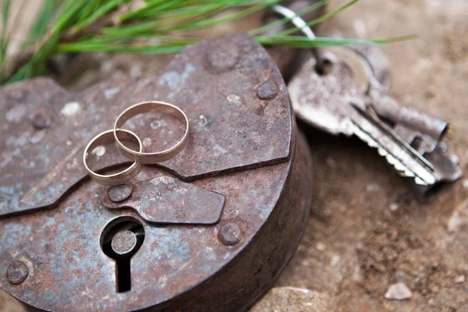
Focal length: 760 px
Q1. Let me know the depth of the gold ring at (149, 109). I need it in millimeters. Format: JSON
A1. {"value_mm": 221}

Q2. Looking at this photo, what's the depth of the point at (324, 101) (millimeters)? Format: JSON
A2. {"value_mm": 245}

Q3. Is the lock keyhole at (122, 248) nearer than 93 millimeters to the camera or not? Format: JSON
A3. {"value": false}

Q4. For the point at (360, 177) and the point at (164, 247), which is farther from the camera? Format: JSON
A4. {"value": "point at (360, 177)"}

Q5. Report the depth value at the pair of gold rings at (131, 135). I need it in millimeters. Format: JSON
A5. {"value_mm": 215}

